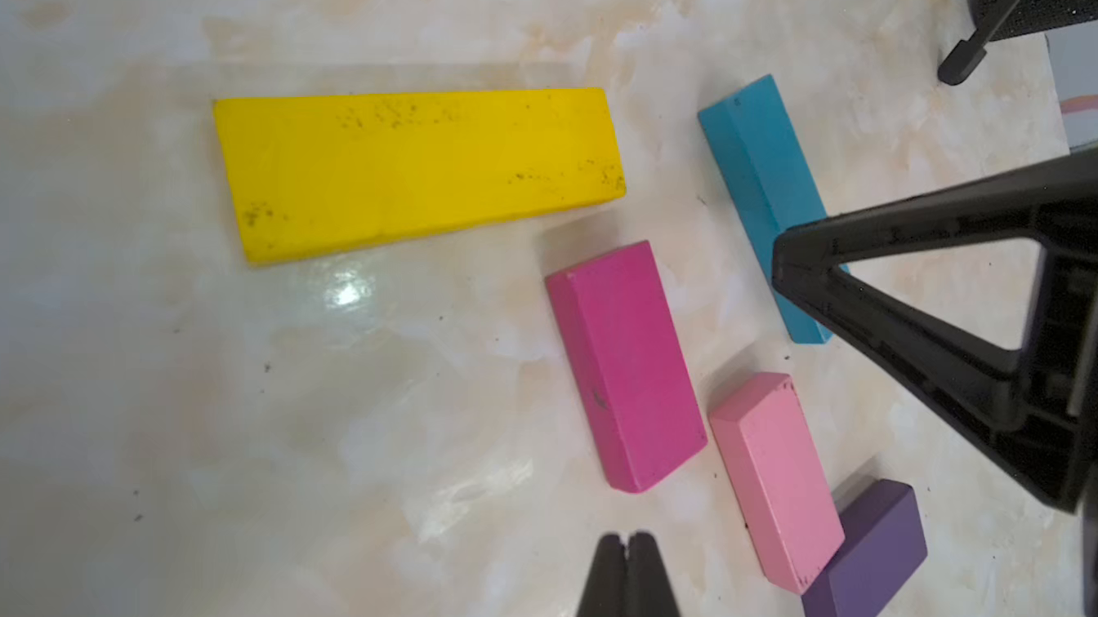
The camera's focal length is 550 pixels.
Query: Determine the physical width of the yellow block at x=350, y=171.
Result: approximately 29 mm
Query: What's the physical length of the yellow block at x=350, y=171?
Result: approximately 87 mm
